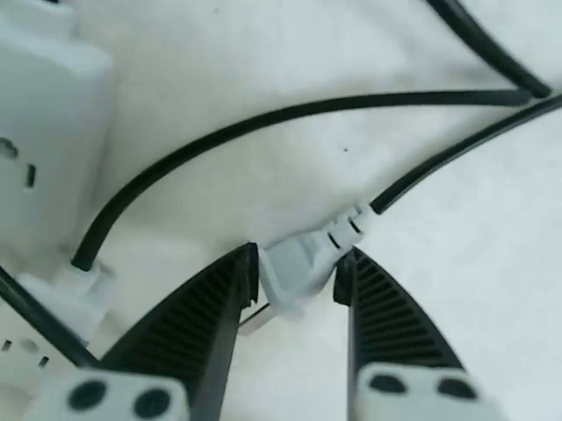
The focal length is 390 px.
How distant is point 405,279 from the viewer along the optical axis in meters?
0.144

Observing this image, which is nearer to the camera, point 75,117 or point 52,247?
point 75,117

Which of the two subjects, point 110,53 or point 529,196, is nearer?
point 110,53

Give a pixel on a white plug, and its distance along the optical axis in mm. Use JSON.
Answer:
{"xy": [302, 264], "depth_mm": 129}

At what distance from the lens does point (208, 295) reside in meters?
0.108

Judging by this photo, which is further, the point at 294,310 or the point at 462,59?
the point at 294,310

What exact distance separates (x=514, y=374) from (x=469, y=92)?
12.7 centimetres

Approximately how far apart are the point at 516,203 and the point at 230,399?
0.142 meters

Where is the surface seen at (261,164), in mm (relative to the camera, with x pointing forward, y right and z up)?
(121, -8, 14)

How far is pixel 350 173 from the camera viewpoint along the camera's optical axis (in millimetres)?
122

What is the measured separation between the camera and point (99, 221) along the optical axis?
5.03 inches

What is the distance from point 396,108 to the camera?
112mm

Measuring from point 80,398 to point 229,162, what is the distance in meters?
0.072

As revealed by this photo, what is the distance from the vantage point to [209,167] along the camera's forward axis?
0.400 ft

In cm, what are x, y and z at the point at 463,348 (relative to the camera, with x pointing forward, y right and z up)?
(16.1, 7.1, -5.6)

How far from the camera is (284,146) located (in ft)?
0.387

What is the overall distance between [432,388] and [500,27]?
0.089 meters

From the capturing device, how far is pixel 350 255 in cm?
12.5

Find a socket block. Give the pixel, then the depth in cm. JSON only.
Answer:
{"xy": [44, 132], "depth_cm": 10.7}
